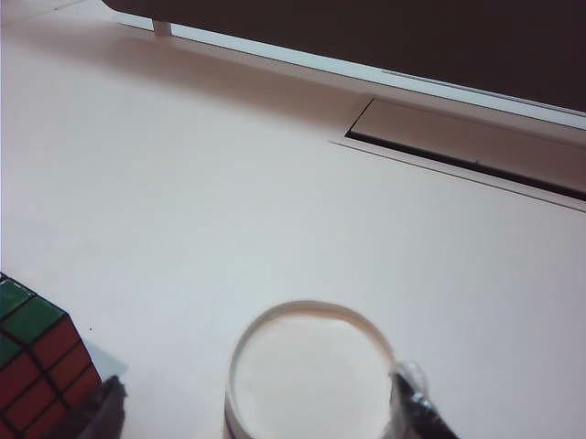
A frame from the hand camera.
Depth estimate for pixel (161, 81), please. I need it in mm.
I'd estimate 468 millimeters.
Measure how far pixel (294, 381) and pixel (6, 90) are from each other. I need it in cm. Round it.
My estimate is 47 centimeters.
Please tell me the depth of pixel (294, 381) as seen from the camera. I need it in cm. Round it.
13 centimeters from the camera.
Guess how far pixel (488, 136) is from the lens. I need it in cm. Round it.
It's roughly 41 centimeters from the lens.
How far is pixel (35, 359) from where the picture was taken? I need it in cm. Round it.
About 16 centimeters.
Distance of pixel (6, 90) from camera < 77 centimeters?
yes
